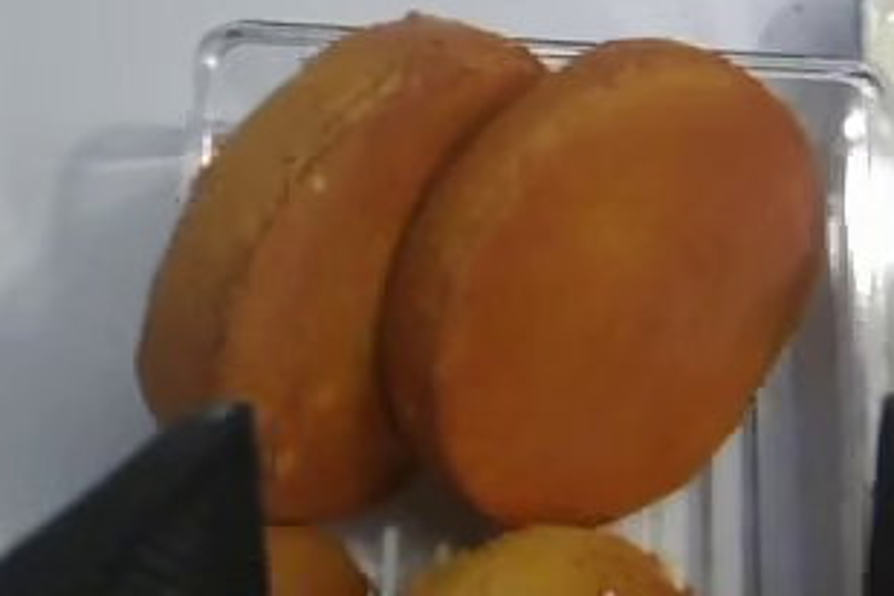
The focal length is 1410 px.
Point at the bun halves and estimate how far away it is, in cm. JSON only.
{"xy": [606, 276], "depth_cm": 25.2}
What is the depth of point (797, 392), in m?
0.303
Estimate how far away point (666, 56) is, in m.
0.251
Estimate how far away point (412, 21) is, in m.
0.245
